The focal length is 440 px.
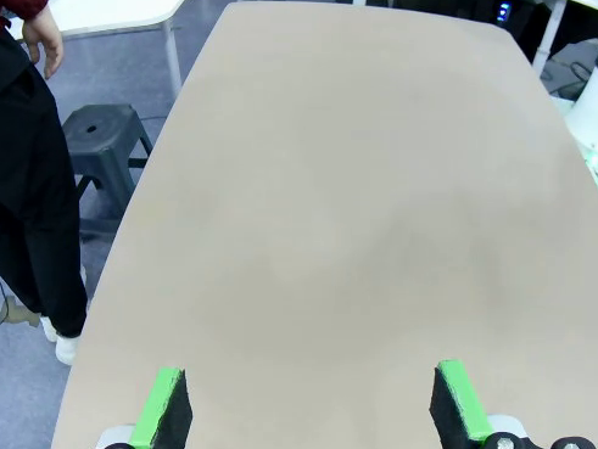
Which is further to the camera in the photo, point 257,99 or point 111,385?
point 257,99

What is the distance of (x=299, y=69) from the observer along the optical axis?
26.06 inches

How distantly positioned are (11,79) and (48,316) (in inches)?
29.07

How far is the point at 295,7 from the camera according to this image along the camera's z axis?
2.728 feet

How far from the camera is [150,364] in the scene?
1.163 feet

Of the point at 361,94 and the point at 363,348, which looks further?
the point at 361,94

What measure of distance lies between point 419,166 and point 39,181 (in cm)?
71.3

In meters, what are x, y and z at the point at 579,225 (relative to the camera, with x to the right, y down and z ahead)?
(0.343, -0.004, 0.468)

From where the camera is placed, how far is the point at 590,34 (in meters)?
1.778

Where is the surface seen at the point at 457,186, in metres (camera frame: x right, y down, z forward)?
(0.187, -0.046, 0.501)

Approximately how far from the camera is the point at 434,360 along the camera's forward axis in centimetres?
36.1

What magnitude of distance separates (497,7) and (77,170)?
1.878 metres

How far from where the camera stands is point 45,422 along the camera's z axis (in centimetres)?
109.9

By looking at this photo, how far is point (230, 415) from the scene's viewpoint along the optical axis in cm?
32.8

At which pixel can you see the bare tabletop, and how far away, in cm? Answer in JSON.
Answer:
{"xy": [373, 198], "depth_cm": 48.5}

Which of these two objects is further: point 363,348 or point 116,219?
point 116,219

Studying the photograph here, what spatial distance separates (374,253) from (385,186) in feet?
0.319

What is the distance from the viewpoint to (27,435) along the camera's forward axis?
1069 mm
